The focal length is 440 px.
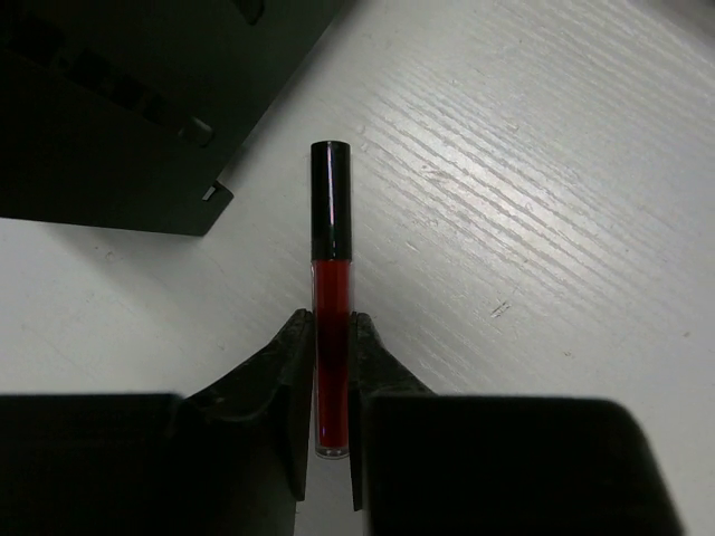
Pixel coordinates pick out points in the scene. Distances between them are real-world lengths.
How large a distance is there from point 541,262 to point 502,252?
13 millimetres

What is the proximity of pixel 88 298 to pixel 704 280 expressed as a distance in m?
0.214

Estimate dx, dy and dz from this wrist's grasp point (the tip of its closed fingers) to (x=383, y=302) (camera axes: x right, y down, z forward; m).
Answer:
(0.017, -0.007, 0.001)

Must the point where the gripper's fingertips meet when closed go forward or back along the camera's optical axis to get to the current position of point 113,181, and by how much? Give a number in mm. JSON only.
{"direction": "back", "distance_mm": 51}

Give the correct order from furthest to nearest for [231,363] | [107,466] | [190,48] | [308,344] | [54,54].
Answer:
[231,363] > [308,344] > [190,48] > [54,54] > [107,466]

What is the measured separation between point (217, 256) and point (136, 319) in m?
0.040

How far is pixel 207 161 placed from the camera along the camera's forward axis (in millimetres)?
126

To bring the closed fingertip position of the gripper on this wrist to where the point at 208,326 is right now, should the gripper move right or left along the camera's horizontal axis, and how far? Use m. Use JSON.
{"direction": "left", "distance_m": 0.046}

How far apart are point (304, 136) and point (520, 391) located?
0.372ft

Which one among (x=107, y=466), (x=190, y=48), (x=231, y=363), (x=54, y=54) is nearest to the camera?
(x=107, y=466)

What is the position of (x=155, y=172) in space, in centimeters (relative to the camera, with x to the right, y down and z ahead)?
(-4.9, -2.5, 11.0)

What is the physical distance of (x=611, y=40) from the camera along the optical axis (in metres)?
0.138

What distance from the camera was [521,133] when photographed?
14.3cm

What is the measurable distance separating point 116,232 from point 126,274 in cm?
1.6

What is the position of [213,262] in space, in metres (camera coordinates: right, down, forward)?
(-0.049, -0.003, 0.158)

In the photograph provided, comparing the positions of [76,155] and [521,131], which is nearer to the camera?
[76,155]

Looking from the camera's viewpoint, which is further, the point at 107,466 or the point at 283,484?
the point at 283,484

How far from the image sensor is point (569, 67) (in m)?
0.140

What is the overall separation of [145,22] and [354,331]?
0.294 feet

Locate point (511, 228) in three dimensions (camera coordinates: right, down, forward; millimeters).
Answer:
(53, -14, 144)

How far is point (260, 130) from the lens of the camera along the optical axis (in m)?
0.154

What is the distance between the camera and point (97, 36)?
72 millimetres

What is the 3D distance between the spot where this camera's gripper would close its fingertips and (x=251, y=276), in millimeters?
34

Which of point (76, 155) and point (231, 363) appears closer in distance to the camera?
point (76, 155)

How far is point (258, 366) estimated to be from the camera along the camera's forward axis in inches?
3.75

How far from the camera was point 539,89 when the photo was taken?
0.141 meters

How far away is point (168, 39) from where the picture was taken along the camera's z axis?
84mm
